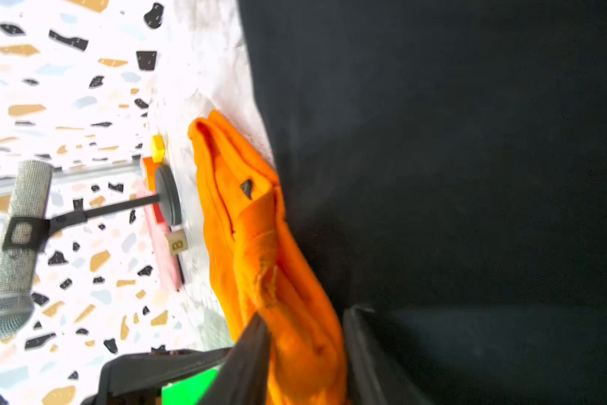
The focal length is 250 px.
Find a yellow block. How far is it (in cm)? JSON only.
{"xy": [155, 146], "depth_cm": 45.0}
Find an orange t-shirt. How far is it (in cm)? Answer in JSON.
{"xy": [262, 278], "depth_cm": 8.9}
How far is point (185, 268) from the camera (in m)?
0.517
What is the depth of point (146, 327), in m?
0.784
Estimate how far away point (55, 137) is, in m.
0.557
